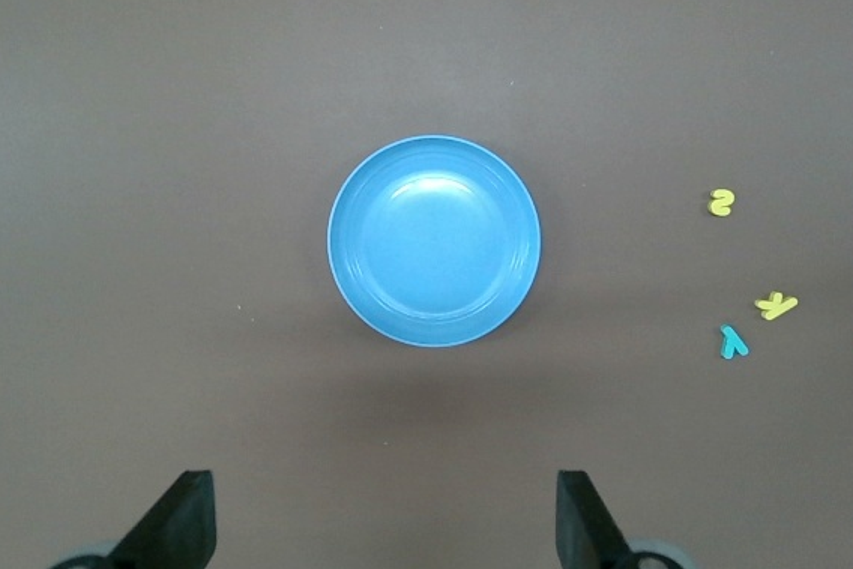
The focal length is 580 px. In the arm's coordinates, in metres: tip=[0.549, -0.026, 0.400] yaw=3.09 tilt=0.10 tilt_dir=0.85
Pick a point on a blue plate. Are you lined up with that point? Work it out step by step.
Blue plate: at (434, 242)
Spot straight below the gripper: (438, 259)
Offset right in the picture ≈ -0.003 m
Offset up in the picture ≈ 0.017 m
Picture right, in the arm's axes = (cos(yaw), sin(yaw)) = (cos(3.09), sin(3.09)) = (-0.999, 0.052)
Picture up, in the arm's axes = (-sin(yaw), cos(yaw)) = (-0.052, -0.999)
Move = offset right × picture right + offset up × picture up = -0.003 × (-0.999, 0.052) + 0.017 × (-0.052, -0.999) = (0.002, -0.017) m
Goal = tip + move = (0.549, -0.026) + (0.002, -0.017) = (0.551, -0.043) m
Distance to move = √(0.002² + (-0.017)²) = 0.017 m
Lined up (within 0.02 m)? 0.017 < 0.02, so yes
